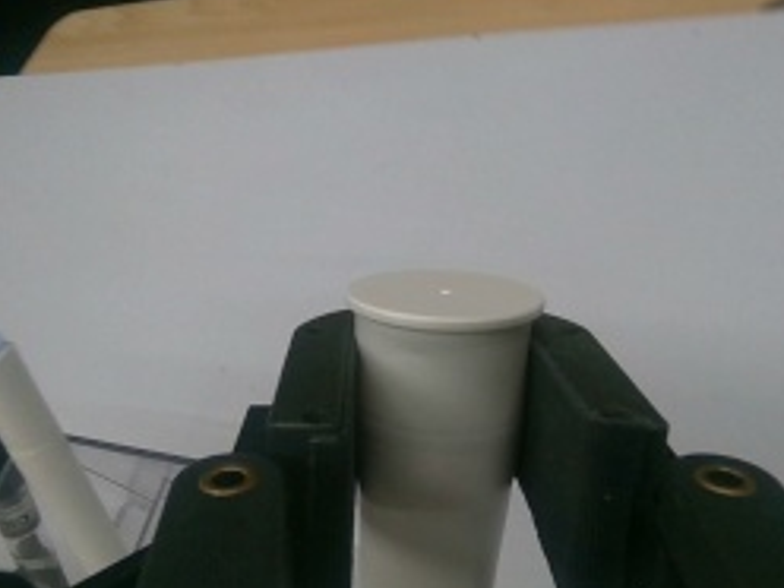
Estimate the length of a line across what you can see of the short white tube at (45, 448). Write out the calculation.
True size ≈ 1.3 cm
Opposite edges: (18, 464), (65, 437)
Size in pixels = √((65 − 18)² + (464 − 437)²) = 54 px
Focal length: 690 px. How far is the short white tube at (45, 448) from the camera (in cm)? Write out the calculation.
Depth = focal length × true size ÷ size in pixels = 690 × 1.3 ÷ 54 = 16.6 cm
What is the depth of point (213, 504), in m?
0.062
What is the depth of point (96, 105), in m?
0.456
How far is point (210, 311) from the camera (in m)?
0.325
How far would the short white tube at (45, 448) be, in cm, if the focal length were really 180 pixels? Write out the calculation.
Depth = focal length × true size ÷ size in pixels = 180 × 1.3 ÷ 54 = 4.3 cm
